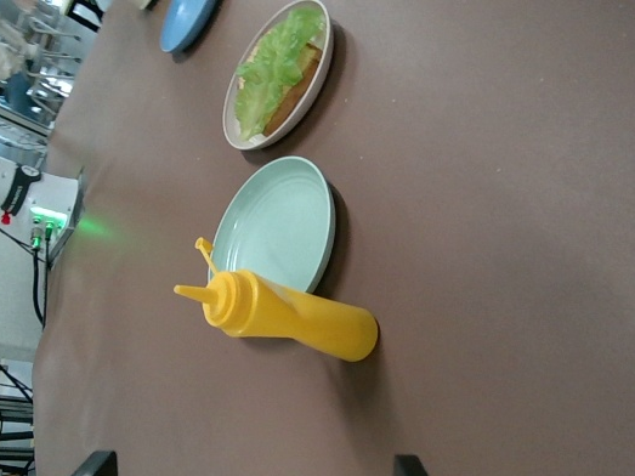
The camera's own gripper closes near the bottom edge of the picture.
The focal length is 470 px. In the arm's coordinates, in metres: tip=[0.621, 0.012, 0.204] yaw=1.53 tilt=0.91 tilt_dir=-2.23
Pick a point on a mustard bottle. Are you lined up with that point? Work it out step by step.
Mustard bottle: pixel (245, 304)
Going straight down, the gripper lands at: (501, 462)
Error right in the image ≈ -0.096 m
Error up in the image ≈ 0.100 m
Image right, in the arm's axes = (cos(yaw), sin(yaw)) = (cos(1.53), sin(1.53)) = (0.041, 0.999)
Image up, in the arm's axes = (-sin(yaw), cos(yaw)) = (-0.999, 0.041)
Move = error right × image right + error up × image up = -0.096 × (0.041, 0.999) + 0.100 × (-0.999, 0.041) = (-0.104, -0.092) m
New position = tip + move = (0.621, 0.012) + (-0.104, -0.092) = (0.517, -0.080) m
Length of the move = √((-0.104)² + (-0.092)²) = 0.139 m
Lined up (within 0.02 m)? 0.139 ≥ 0.02, so no
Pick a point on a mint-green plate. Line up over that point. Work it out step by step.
Mint-green plate: pixel (276, 231)
Going straight down, the gripper lands at: (501, 462)
Error right in the image ≈ -0.213 m
Error up in the image ≈ 0.250 m
Image right, in the arm's axes = (cos(yaw), sin(yaw)) = (cos(1.53), sin(1.53)) = (0.041, 0.999)
Image up, in the arm's axes = (-sin(yaw), cos(yaw)) = (-0.999, 0.041)
Move = error right × image right + error up × image up = -0.213 × (0.041, 0.999) + 0.250 × (-0.999, 0.041) = (-0.258, -0.203) m
New position = tip + move = (0.621, 0.012) + (-0.258, -0.203) = (0.363, -0.191) m
Length of the move = √((-0.258)² + (-0.203)²) = 0.328 m
Lined up to begin with (within 0.02 m)? 0.328 ≥ 0.02, so no
